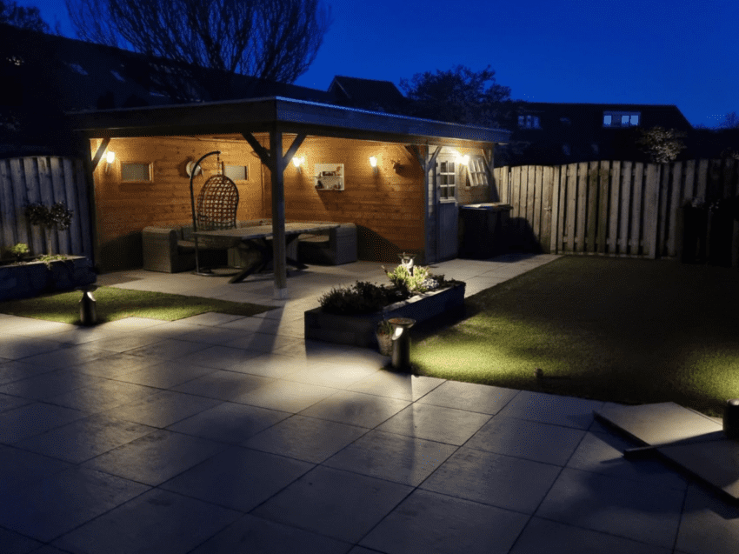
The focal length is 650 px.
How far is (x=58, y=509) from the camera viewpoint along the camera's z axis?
3.39 metres

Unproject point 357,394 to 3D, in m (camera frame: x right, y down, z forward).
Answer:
(-0.09, 0.93, 5.16)

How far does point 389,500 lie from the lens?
136 inches

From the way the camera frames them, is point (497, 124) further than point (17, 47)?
Yes

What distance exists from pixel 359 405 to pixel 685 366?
10.3ft

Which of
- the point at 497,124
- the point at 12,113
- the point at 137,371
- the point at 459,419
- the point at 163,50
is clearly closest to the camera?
the point at 459,419

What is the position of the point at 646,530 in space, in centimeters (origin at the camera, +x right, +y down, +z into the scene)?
(133, 122, 311)

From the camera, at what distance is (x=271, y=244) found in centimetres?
1125

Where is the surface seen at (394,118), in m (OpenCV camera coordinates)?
(0.44, -2.78, 11.43)

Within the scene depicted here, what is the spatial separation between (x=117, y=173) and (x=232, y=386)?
7834 millimetres

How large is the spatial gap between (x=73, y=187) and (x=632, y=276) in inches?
385

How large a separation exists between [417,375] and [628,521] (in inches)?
105

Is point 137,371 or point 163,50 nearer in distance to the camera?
point 137,371

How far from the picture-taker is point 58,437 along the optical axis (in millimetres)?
4341

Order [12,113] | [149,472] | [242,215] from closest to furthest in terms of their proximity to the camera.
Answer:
[149,472] → [242,215] → [12,113]

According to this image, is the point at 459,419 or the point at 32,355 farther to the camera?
the point at 32,355

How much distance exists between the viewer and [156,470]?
3.86 metres

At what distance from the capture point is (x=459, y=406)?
488 cm

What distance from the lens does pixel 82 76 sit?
20072mm

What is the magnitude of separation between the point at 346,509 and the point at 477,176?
12583 mm

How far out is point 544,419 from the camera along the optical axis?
4603 millimetres

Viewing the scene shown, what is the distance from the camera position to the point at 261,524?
321 centimetres

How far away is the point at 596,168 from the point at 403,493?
38.9 ft
